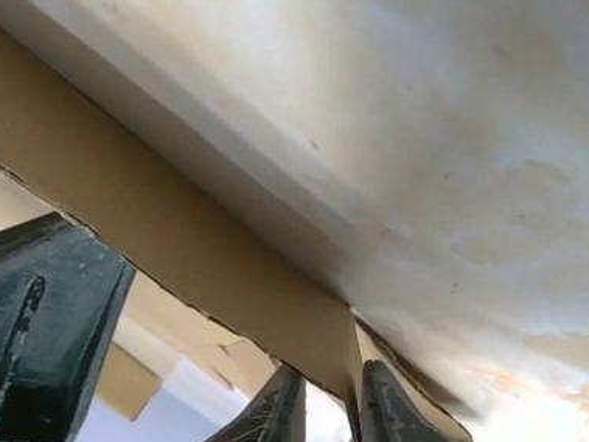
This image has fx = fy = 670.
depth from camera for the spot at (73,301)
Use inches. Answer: 7.8
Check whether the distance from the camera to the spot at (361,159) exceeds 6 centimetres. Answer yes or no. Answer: Yes
